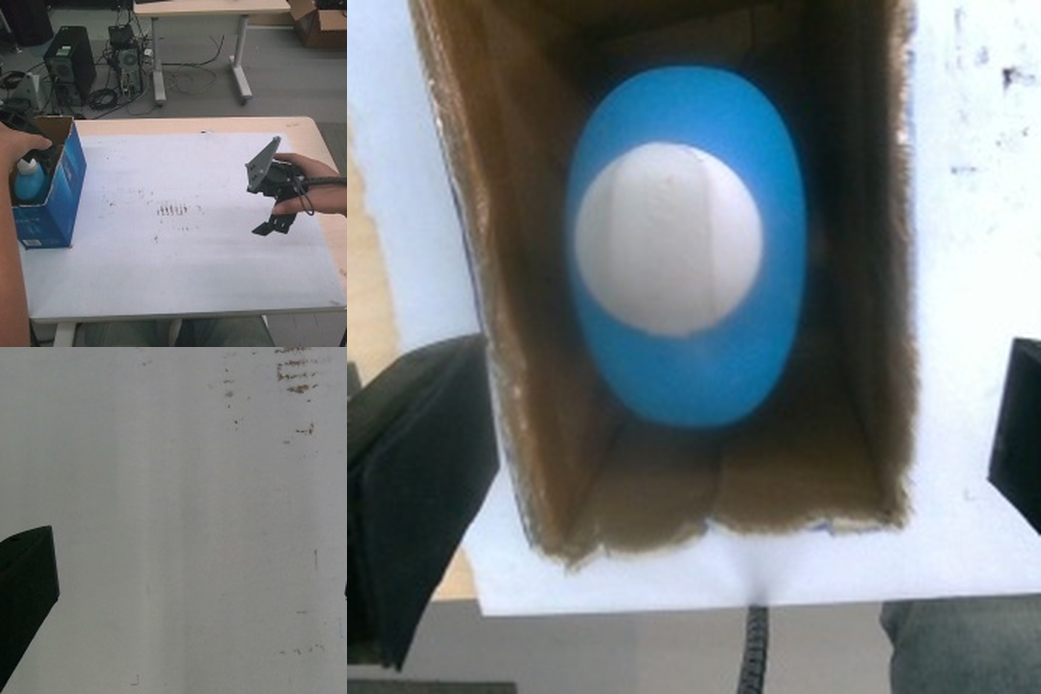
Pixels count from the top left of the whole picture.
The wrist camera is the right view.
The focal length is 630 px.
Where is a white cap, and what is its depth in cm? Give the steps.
Position in the image: (675, 241)
Edges: (587, 199), (752, 282)
Apparent size = √((752 − 587)² + (282 − 199)²) = 185 px
Real size ≈ 3.2 cm
Depth = focal length × real size / apparent size = 630 × 3.2 / 185 = 10.9 cm
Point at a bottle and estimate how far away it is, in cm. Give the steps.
Position in the image: (692, 371)
Edges: (686, 64), (686, 426)
Apparent size = 426 − 64 = 362 px
Real size ≈ 8.1 cm
Depth = focal length × real size / apparent size = 630 × 8.1 / 362 = 14.1 cm
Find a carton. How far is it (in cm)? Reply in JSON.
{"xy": [548, 359], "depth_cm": 17.4}
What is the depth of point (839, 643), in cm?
107.0
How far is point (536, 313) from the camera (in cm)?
17.0
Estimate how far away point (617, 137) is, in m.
0.12
